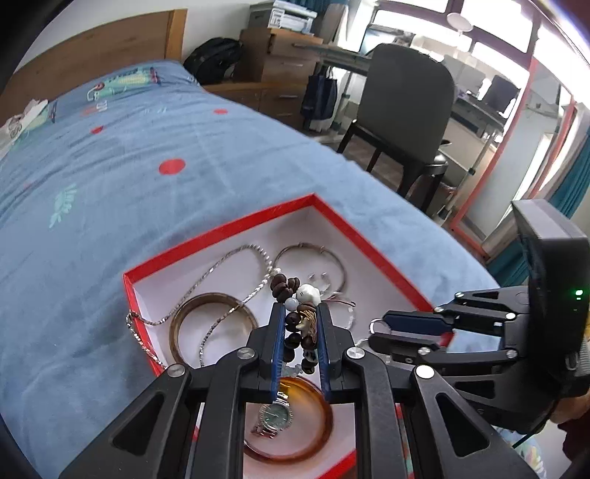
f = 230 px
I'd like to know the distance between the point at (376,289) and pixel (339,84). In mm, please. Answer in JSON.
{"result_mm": 1747}
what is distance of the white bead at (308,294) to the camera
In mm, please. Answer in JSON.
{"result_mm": 123}
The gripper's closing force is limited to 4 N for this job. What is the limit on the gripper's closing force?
4 N
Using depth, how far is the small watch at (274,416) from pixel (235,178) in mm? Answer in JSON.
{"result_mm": 275}
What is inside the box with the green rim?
The box's rim is red, not green, and it holds jewelry such as bracelets, a chain and a watch.
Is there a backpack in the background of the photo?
Yes, there is a dark backpack in the background.
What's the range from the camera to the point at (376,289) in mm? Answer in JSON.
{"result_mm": 216}
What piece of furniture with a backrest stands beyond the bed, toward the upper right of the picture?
A dark chair
